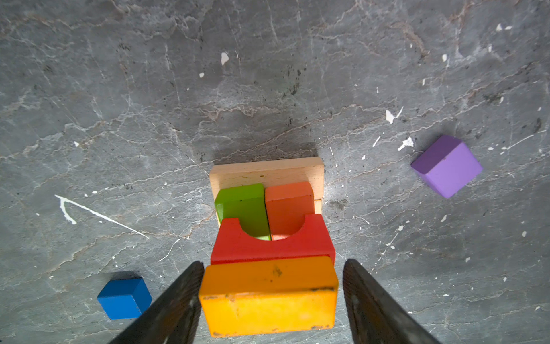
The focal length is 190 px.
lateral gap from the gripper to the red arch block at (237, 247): left by 0.018 m
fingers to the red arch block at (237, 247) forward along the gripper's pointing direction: 0.007 m
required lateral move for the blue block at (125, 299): left
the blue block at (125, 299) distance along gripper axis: 0.037 m
